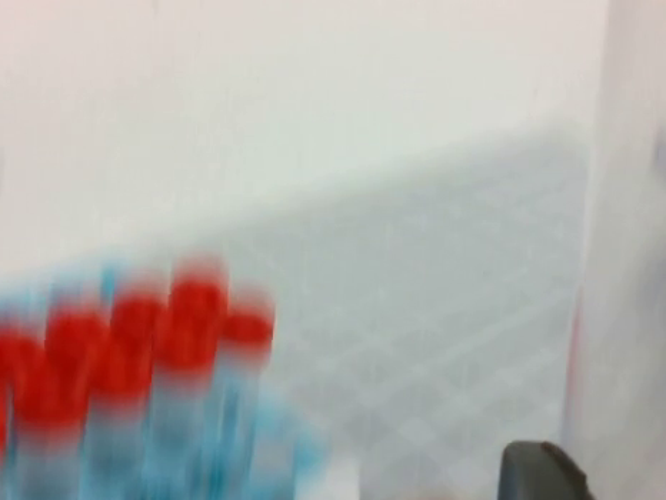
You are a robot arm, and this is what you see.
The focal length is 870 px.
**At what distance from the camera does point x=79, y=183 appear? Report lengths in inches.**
24.2 inches

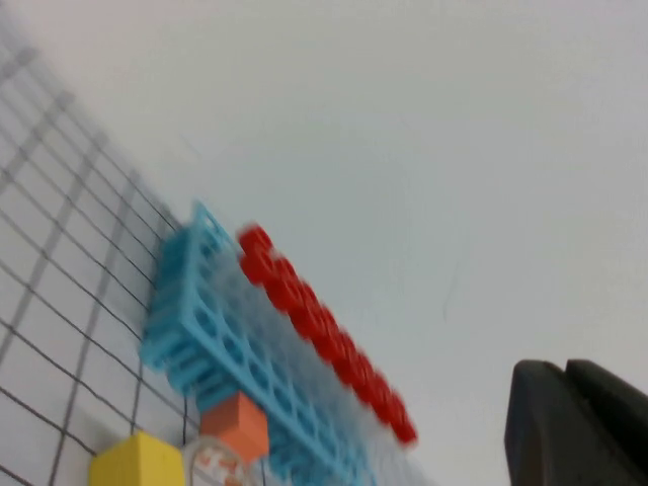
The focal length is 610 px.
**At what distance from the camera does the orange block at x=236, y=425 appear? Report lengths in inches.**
16.6 inches

